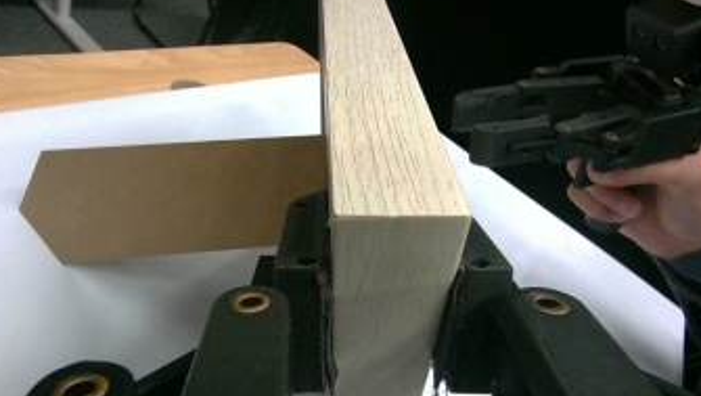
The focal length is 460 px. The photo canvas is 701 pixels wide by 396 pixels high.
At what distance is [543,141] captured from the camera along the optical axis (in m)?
0.26

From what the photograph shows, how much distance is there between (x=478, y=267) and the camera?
0.266 feet

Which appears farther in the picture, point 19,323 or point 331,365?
point 19,323

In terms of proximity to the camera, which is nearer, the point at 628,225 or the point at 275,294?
the point at 275,294

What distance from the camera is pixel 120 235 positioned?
23.9 cm

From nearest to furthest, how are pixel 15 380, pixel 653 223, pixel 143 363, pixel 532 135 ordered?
pixel 15 380
pixel 143 363
pixel 532 135
pixel 653 223

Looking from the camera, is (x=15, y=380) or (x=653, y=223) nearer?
(x=15, y=380)

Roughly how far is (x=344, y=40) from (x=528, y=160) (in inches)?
6.39

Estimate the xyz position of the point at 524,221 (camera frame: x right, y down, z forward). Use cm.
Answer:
(19.3, 2.6, 51.3)

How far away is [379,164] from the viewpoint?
0.08 metres

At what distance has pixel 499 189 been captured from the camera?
548mm

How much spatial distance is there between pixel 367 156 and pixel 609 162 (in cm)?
21.8

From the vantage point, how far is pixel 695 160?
0.858 ft

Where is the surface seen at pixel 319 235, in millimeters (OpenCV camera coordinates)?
(-6, 8, 92)

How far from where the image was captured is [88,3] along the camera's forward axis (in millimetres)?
1768

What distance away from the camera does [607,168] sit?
0.828 feet

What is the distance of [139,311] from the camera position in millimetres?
236

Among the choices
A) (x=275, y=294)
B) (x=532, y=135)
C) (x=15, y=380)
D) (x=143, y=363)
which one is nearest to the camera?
(x=275, y=294)

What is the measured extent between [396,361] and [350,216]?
36 millimetres

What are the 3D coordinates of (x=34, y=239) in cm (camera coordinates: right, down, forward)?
(-17.4, 2.3, 24.0)

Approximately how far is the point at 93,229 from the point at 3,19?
1686mm

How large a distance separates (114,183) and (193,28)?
195.5 cm

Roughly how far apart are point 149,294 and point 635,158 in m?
0.28
